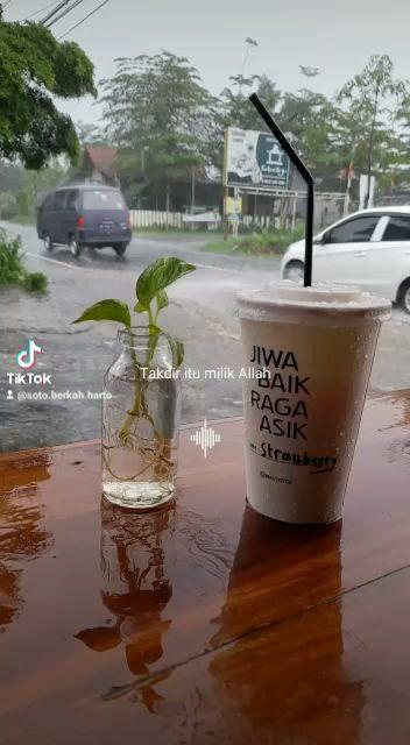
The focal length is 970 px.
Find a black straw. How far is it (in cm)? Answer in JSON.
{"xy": [305, 179], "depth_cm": 62.5}
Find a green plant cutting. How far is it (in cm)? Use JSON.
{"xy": [153, 309], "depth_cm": 66.9}
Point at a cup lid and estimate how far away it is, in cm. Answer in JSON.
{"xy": [310, 300], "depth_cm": 57.4}
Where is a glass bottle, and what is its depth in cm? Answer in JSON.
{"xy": [140, 423], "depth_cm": 64.7}
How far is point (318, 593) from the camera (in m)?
0.537
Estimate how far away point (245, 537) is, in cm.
59.2
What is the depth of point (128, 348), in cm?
63.8
